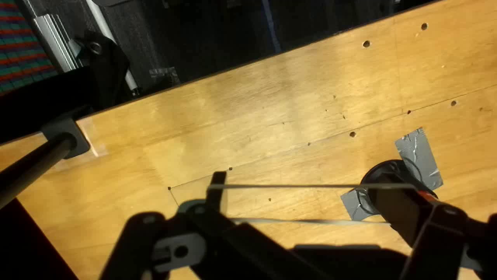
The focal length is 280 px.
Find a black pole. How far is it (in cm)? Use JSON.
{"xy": [23, 172], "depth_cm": 30.2}
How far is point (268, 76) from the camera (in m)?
0.40
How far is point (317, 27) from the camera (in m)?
1.15
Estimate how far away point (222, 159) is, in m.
0.44
